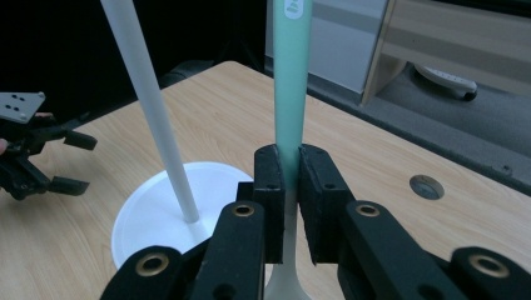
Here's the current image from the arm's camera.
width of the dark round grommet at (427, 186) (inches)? Around 1.9 in, I'd say.
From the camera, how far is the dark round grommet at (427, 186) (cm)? That's 41.9 cm.
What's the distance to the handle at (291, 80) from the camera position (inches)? Around 3.4 in.
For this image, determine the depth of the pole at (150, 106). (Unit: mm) Its depth is about 229 mm.
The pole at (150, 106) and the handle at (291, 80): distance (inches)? I get 7.0 in.
